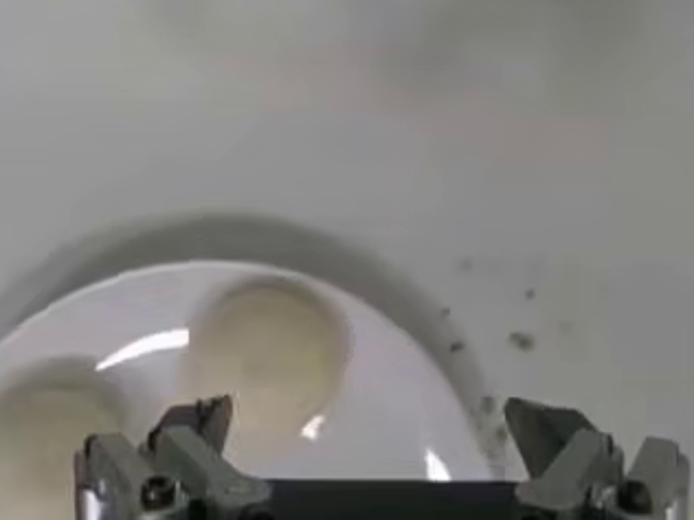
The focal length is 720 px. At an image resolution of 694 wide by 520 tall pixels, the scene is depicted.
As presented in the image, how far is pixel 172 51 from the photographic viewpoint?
1.259 ft

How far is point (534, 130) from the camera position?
42.3 centimetres

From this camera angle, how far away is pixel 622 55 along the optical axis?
0.432m

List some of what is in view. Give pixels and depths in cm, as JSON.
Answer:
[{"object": "plate", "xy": [370, 380], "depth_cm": 39.6}]

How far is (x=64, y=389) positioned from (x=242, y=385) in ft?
0.294

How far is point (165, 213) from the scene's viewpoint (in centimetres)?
38.6

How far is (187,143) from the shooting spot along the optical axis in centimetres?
38.7

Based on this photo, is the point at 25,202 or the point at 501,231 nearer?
the point at 25,202

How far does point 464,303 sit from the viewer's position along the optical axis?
16.49 inches

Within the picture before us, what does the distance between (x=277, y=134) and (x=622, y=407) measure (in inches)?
10.33

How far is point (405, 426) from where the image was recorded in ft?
1.316

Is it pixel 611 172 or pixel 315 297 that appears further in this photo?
pixel 611 172

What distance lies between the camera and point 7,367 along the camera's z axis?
0.350 metres

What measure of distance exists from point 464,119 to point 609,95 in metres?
0.093

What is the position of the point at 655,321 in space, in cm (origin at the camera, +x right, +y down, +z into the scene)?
(18.8, 3.7, 44.1)

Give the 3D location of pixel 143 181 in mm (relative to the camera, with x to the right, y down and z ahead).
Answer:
(-109, -42, 384)

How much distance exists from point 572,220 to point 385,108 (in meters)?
0.130
